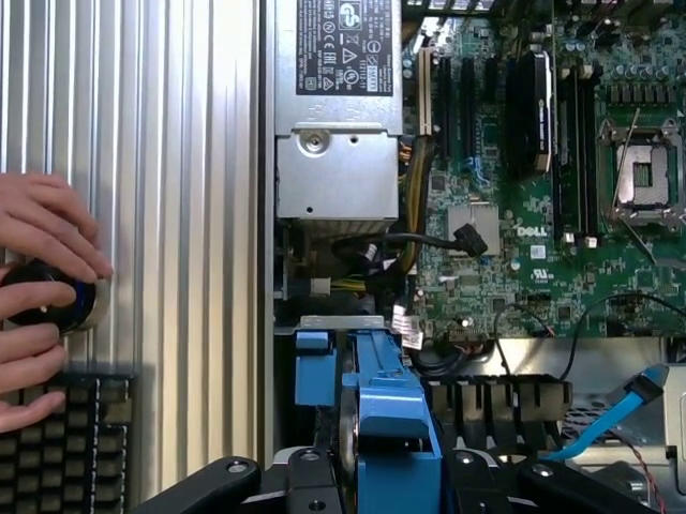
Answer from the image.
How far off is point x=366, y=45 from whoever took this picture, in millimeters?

Approx. 220 millimeters.

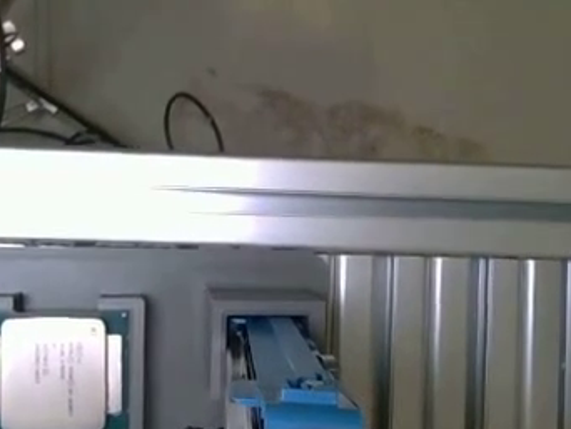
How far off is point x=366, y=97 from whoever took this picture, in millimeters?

Approx. 1133 millimeters.

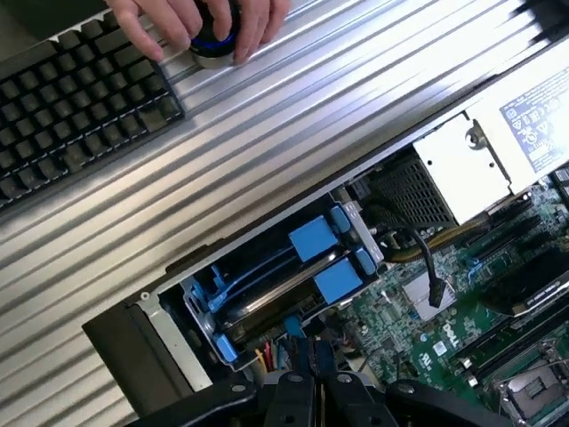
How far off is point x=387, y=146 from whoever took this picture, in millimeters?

Approx. 219 millimeters.

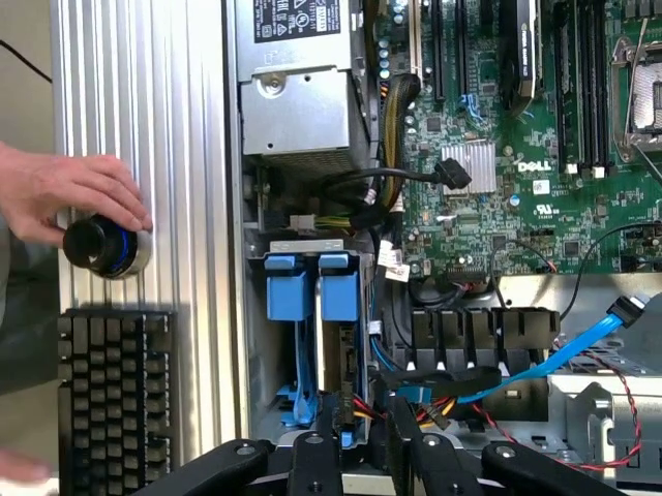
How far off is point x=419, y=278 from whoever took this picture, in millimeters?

Approx. 369 millimeters.

